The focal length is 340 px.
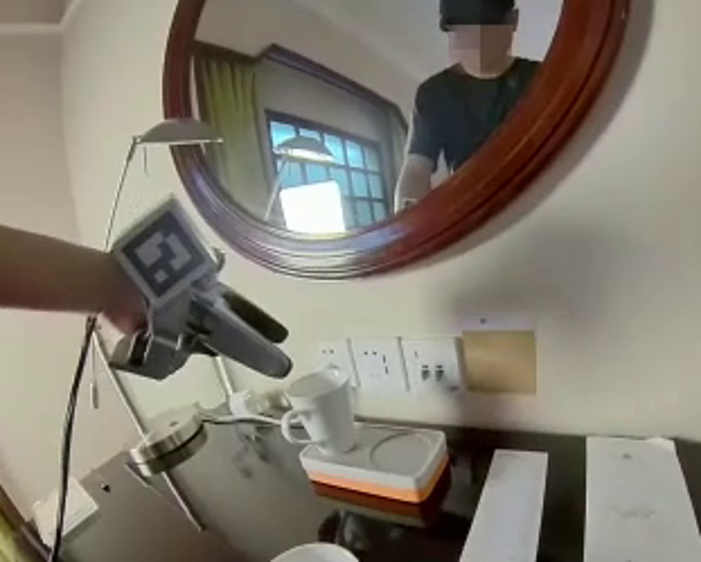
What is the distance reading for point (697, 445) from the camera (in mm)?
247

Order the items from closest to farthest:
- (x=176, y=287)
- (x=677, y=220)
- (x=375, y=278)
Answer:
(x=176, y=287)
(x=677, y=220)
(x=375, y=278)

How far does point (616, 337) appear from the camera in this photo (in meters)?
0.33

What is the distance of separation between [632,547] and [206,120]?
903 mm

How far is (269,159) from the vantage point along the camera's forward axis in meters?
0.59

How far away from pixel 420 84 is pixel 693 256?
0.38 meters

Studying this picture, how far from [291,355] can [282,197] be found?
283mm

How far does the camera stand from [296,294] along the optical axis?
2.022 feet

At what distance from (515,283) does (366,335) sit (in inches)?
9.71

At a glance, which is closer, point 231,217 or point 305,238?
point 305,238

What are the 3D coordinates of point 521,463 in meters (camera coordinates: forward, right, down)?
(0.333, 0.206, 0.215)

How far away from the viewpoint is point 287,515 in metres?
0.36

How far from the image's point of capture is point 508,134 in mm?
361

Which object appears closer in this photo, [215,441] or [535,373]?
[535,373]

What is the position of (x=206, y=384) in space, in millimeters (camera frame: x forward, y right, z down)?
(783, -351, 227)

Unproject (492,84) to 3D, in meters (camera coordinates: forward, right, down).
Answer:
(0.377, 0.150, -0.239)

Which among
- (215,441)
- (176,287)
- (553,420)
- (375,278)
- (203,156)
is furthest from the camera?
(203,156)

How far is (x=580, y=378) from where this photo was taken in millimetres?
359

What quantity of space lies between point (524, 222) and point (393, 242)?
16.8cm

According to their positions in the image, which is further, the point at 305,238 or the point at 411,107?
the point at 305,238

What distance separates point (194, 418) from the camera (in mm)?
682

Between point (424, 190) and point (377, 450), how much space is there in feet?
1.10

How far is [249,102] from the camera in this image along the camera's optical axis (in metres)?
0.60
